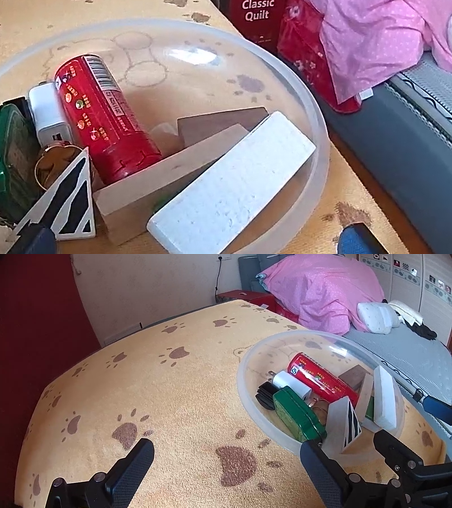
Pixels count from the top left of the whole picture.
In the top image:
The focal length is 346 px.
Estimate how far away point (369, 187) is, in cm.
107.0
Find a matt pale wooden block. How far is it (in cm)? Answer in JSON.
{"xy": [141, 184], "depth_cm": 15.6}
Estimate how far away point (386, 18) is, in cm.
91.9
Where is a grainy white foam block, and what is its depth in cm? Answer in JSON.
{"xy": [231, 184], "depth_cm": 14.7}
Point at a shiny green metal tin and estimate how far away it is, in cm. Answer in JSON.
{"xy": [4, 162], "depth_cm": 14.6}
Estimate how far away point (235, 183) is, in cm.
14.8
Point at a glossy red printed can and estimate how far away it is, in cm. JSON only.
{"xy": [101, 117], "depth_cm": 17.7}
